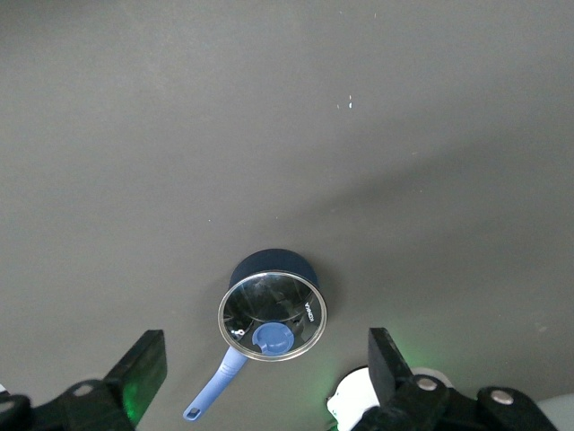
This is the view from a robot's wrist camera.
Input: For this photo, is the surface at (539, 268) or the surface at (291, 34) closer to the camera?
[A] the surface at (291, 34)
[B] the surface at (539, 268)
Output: A
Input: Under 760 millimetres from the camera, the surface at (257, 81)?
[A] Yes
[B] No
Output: A
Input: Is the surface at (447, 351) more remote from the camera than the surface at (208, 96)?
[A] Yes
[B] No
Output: A
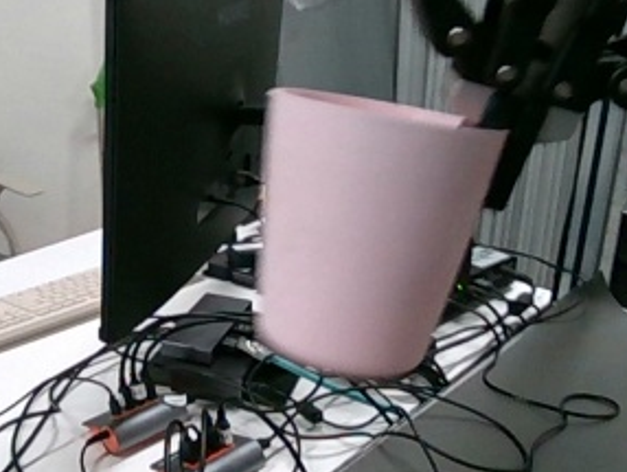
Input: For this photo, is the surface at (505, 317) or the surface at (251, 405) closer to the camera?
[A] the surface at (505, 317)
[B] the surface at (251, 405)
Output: B
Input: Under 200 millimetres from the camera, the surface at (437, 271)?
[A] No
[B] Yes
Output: A
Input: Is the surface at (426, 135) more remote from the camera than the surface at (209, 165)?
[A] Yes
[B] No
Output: B
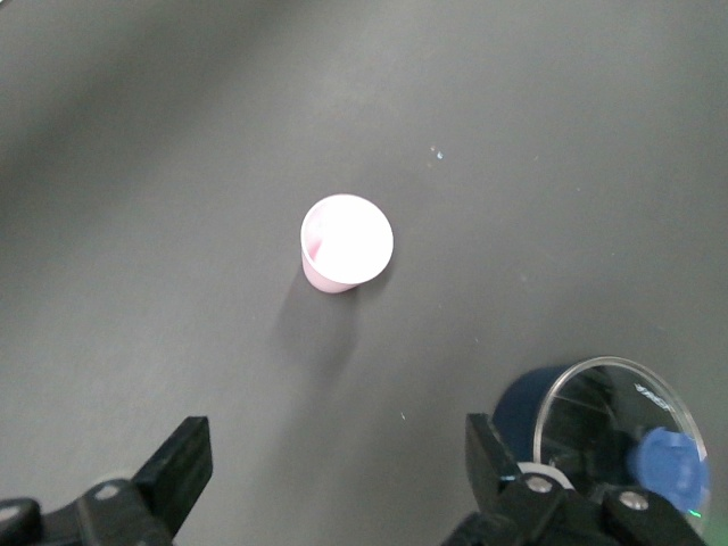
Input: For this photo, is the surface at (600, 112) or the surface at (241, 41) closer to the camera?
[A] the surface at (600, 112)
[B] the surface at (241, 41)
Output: B
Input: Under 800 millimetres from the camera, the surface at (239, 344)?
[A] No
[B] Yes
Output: B
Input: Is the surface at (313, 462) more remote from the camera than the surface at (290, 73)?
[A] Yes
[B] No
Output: B
